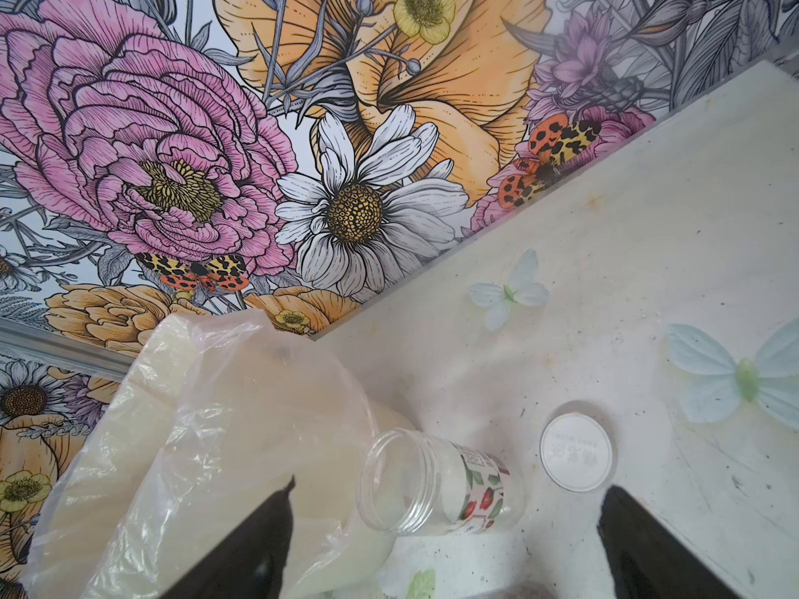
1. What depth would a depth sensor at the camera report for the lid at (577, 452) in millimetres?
About 308mm
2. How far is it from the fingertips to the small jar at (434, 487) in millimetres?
About 143mm
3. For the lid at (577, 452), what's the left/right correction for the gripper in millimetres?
Right: 121mm
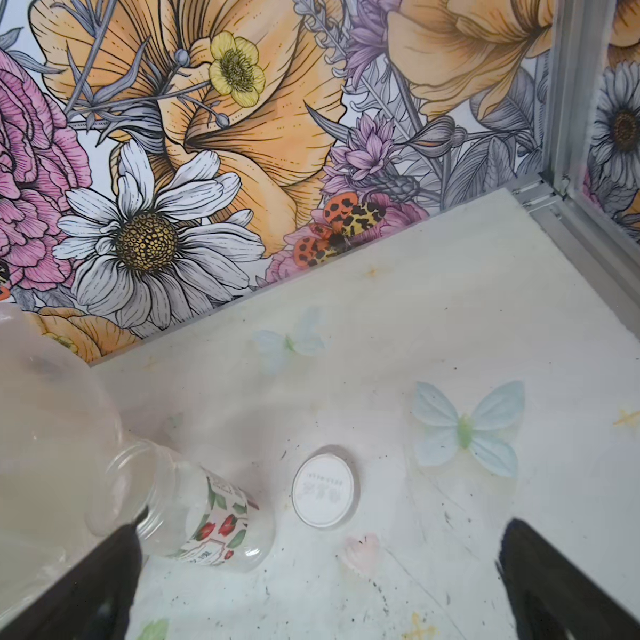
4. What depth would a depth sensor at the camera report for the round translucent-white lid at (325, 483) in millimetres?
About 347mm
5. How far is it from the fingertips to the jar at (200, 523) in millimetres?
About 204mm
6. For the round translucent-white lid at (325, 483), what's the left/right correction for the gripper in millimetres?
Right: 5mm
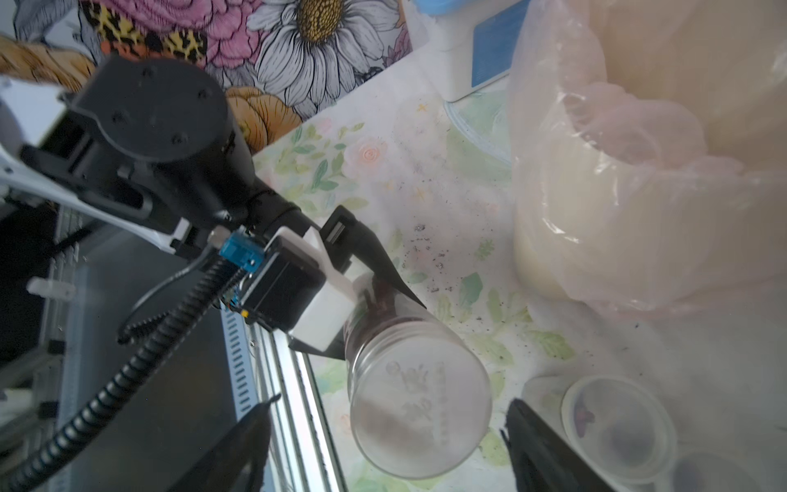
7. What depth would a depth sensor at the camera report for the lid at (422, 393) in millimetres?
About 113mm
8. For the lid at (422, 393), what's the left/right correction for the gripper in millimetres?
Right: 14mm
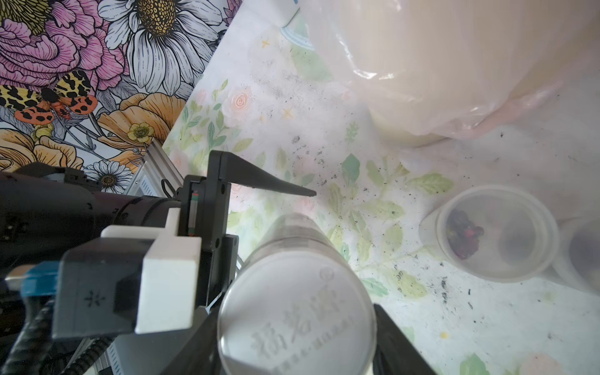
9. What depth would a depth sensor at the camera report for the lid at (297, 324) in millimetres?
About 83mm
